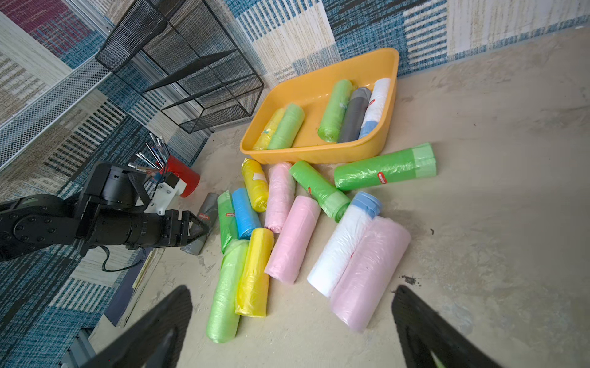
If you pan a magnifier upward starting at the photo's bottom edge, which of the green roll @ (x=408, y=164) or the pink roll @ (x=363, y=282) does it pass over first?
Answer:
the pink roll
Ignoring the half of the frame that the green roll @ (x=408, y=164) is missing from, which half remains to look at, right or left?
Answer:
right
